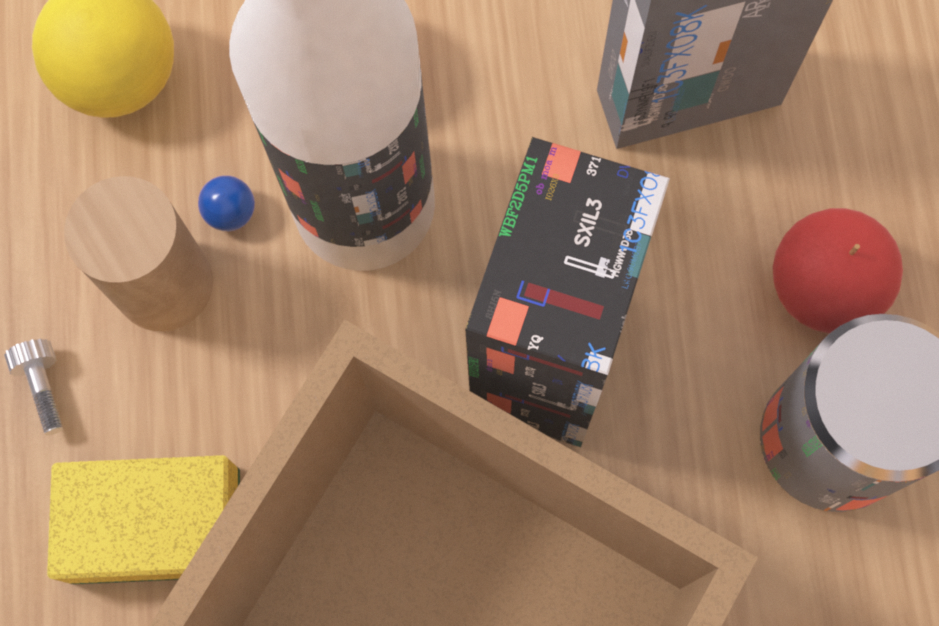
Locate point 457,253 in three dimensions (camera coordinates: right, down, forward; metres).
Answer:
(-0.006, -0.031, 0.724)

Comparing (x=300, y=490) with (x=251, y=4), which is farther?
(x=300, y=490)

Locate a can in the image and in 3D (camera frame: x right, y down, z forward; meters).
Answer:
(857,415), at (0.166, 0.044, 0.586)

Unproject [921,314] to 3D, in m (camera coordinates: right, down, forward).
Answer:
(0.235, 0.001, 0.712)

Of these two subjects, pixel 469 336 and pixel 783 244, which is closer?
pixel 469 336

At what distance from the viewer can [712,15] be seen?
0.611 metres

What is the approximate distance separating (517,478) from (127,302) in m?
0.207

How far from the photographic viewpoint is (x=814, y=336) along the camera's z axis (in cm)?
70.9

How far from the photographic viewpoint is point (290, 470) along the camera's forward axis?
58.9cm

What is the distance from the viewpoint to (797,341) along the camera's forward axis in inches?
27.90

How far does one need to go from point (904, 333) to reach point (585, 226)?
0.509 feet

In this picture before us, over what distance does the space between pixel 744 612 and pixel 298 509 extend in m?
0.224

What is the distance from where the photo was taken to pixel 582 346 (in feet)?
1.768

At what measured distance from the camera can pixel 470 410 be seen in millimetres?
579

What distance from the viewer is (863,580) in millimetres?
676

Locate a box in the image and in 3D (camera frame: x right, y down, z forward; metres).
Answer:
[560,286], at (0.036, -0.010, 0.546)

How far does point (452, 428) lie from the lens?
2.013 ft

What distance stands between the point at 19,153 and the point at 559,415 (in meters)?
0.333

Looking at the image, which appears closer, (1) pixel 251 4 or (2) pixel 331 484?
(1) pixel 251 4
